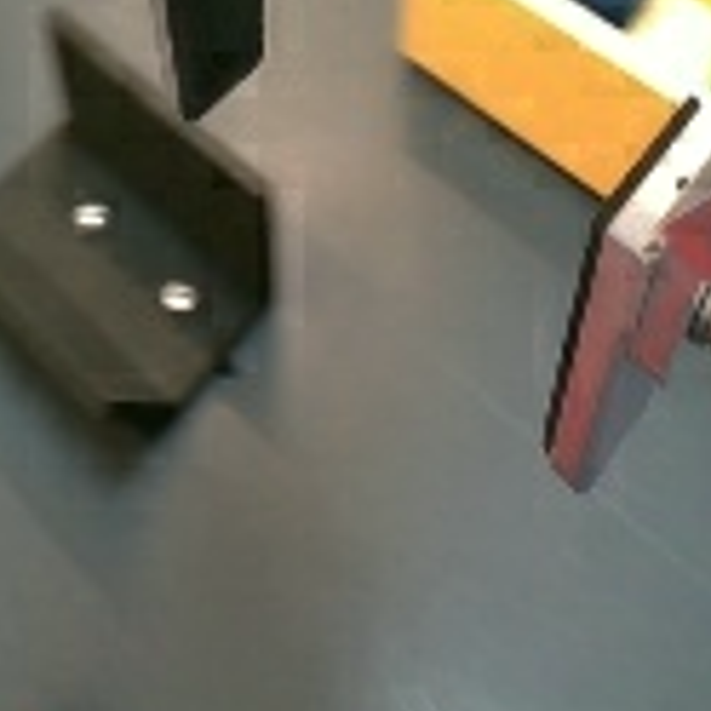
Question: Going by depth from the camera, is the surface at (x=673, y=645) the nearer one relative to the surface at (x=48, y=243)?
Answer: Yes

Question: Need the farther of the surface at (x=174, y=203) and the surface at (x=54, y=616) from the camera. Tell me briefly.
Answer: The surface at (x=174, y=203), by depth.

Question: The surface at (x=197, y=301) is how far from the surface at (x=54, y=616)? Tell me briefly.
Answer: My estimate is 0.107 m.

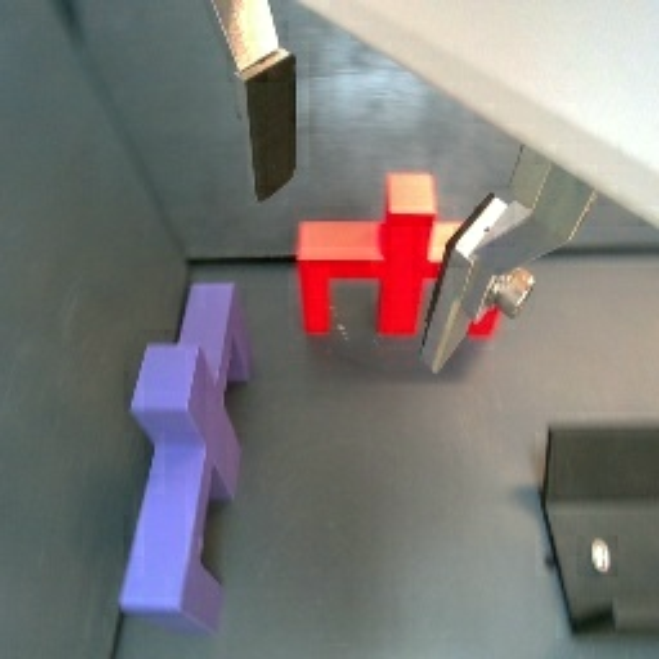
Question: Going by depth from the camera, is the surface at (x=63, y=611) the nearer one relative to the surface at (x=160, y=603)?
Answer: No

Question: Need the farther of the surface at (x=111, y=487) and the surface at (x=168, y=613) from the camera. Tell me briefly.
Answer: The surface at (x=111, y=487), by depth.

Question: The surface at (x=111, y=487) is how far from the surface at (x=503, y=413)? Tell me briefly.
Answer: My estimate is 0.279 m.

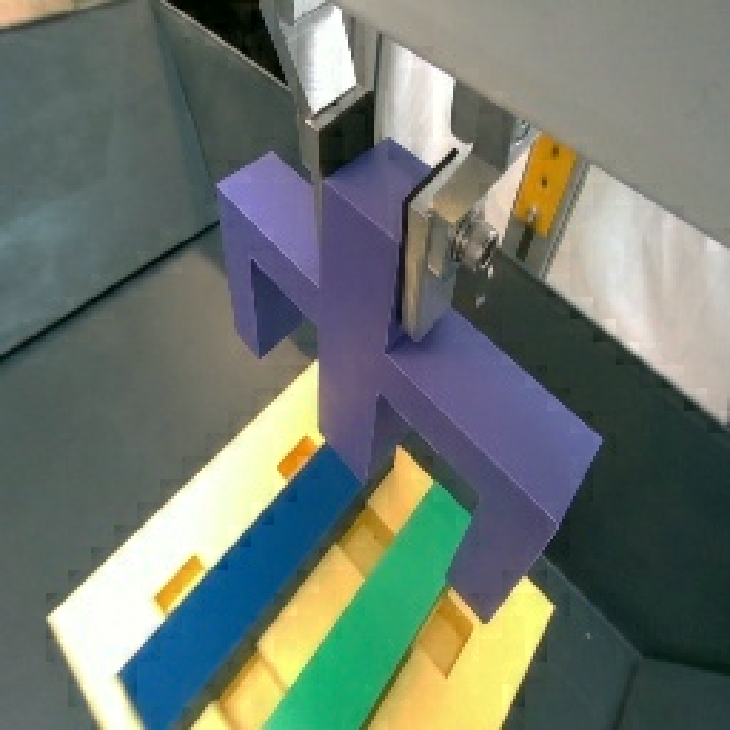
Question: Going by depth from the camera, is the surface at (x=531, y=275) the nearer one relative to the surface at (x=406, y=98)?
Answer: Yes

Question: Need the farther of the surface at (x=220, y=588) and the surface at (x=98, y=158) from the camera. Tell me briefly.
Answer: The surface at (x=98, y=158), by depth.

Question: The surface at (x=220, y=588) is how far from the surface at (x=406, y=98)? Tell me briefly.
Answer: My estimate is 0.396 m.

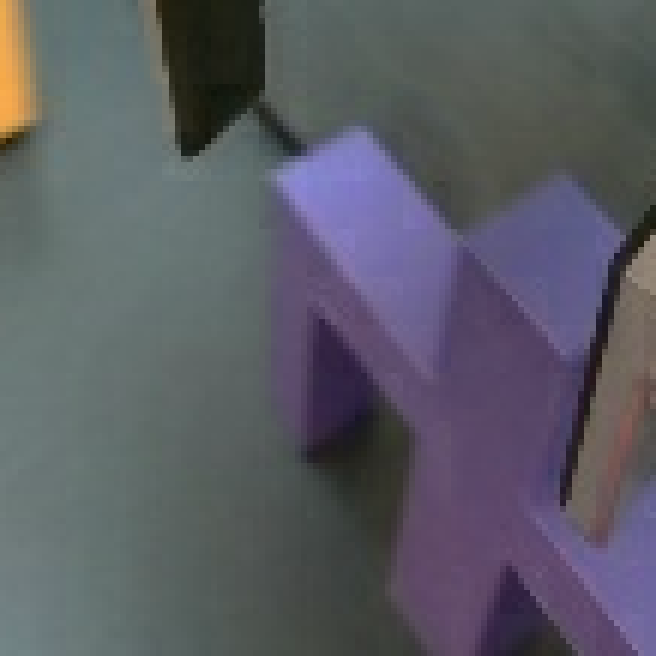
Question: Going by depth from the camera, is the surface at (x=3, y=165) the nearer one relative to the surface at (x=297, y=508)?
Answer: No

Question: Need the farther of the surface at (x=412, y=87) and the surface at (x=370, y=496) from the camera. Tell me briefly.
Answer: The surface at (x=412, y=87), by depth.

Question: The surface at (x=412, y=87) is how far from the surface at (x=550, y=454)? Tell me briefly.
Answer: My estimate is 0.153 m.

